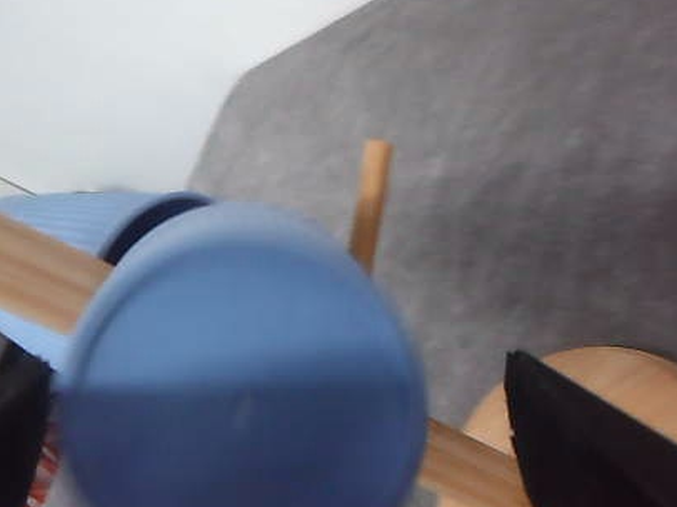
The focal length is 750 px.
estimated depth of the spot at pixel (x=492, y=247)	44.9 cm.
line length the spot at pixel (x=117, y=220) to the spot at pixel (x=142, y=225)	1.0 cm.
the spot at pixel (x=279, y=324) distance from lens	11.2 cm.
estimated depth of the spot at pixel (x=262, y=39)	85.4 cm.
